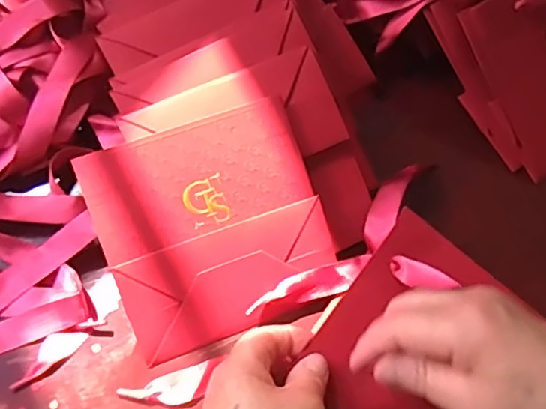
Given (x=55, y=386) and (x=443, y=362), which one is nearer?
(x=443, y=362)

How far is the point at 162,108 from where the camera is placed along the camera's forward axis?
379 millimetres

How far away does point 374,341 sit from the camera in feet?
1.004

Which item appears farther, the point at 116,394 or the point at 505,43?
the point at 505,43

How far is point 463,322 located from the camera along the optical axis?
282 millimetres

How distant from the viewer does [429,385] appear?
0.970ft

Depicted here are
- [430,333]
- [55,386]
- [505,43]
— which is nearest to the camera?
[430,333]

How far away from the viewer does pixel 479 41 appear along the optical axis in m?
0.420

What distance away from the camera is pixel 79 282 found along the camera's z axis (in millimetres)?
374

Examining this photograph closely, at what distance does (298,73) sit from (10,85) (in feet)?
0.666

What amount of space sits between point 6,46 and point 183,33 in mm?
130

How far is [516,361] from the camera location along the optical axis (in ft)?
0.888

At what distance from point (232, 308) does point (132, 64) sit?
7.06 inches

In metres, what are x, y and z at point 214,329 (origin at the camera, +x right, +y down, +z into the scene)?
(-0.038, 0.080, 0.372)

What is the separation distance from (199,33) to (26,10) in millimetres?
141

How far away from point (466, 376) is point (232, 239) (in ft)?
0.523

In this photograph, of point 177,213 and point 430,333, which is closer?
point 430,333

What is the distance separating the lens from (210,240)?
0.367m

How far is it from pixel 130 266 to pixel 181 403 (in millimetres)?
91

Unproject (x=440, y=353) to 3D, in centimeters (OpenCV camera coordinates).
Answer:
(8.2, 7.3, 28.7)

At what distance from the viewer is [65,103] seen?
1.348ft

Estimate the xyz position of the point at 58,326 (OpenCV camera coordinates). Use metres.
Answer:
(-0.137, 0.078, 0.369)

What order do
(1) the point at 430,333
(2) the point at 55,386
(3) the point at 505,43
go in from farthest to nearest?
(3) the point at 505,43
(2) the point at 55,386
(1) the point at 430,333
